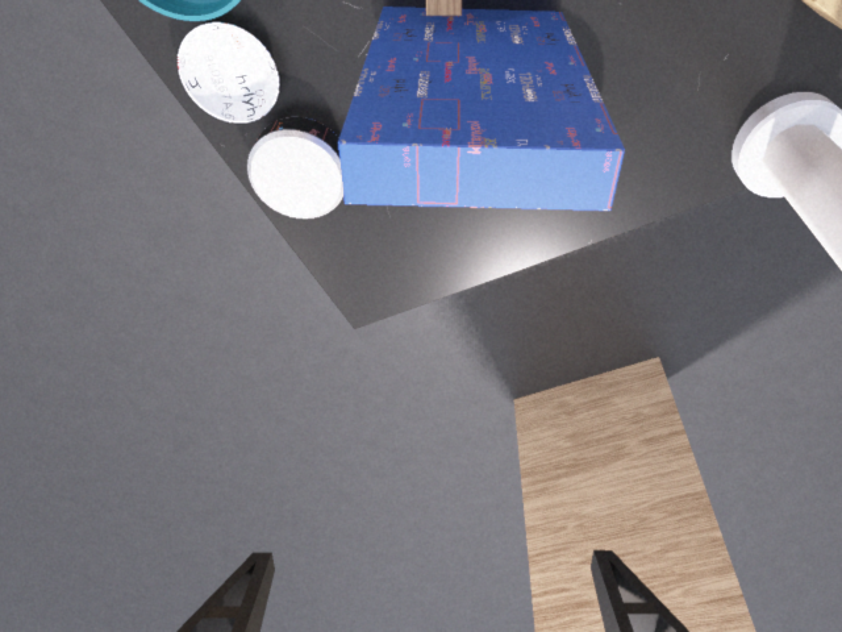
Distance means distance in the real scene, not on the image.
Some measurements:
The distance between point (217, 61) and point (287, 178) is 4.1 inches.
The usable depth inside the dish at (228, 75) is 0.6 inches.
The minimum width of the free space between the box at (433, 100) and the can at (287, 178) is 3.2 inches.
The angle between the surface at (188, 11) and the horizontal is 82°.
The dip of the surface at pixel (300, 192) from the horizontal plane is 0°.
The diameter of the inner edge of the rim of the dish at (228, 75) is 3.0 inches.
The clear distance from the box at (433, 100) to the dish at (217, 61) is 3.4 inches.
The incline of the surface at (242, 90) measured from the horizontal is 0°.
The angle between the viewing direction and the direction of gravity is 41°.
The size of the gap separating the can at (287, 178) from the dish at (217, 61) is 0.4 inches.
